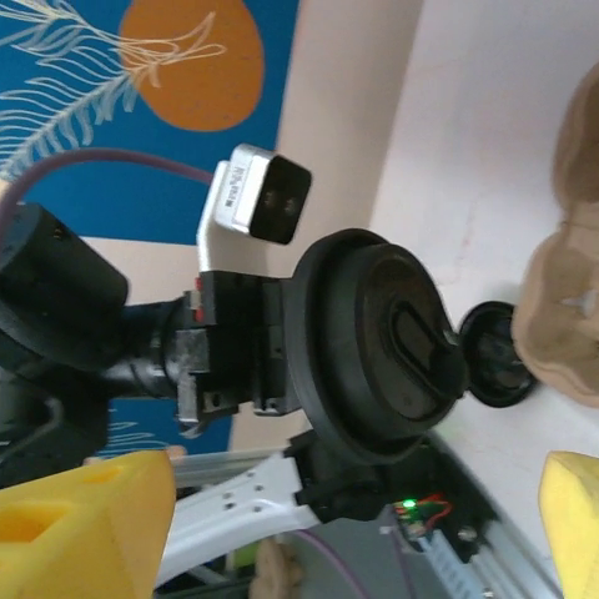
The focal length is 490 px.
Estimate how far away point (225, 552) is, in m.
0.440
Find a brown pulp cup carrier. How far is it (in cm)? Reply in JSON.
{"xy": [590, 325], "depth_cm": 34.8}
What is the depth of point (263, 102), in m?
0.602
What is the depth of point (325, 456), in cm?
44.9
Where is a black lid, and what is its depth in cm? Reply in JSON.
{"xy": [501, 381], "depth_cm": 41.3}
